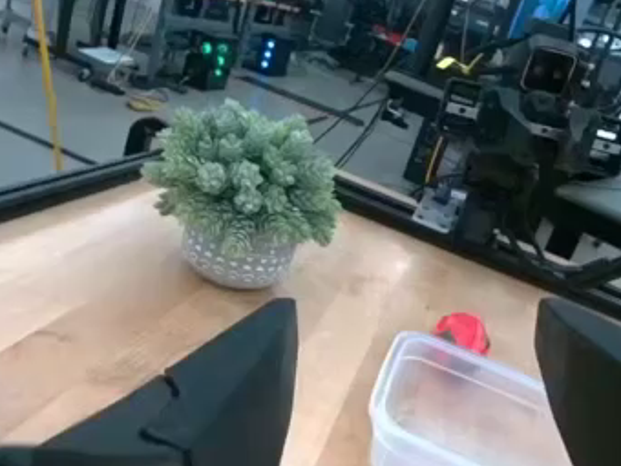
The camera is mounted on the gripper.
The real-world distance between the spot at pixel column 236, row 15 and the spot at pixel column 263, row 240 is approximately 145.2 inches.
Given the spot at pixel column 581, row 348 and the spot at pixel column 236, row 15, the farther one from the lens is the spot at pixel column 236, row 15.
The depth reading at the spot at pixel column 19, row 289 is 16.2 inches.
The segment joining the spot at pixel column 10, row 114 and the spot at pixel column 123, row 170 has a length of 106.7 inches.
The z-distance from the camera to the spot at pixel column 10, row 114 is 117.4 inches.
